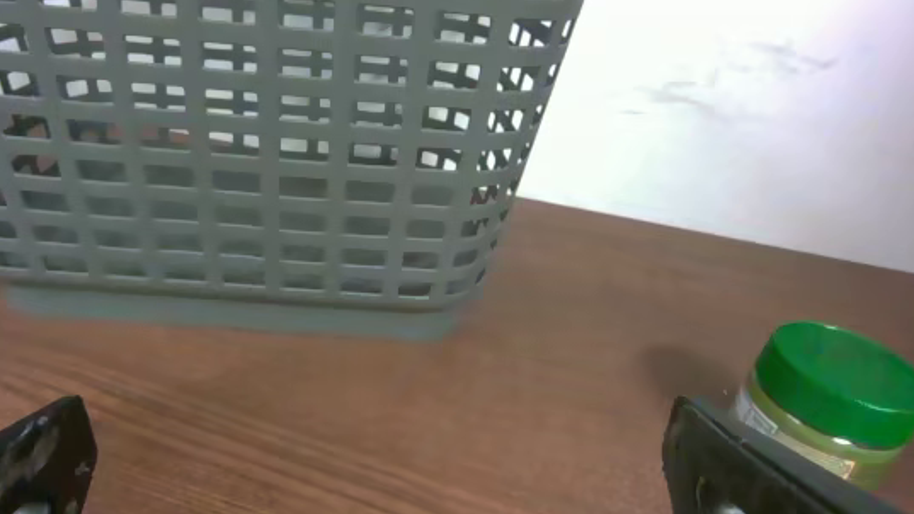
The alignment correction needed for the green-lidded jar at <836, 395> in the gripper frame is 21 centimeters right and 11 centimeters down.
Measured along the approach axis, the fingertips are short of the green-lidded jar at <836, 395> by 13 centimeters.
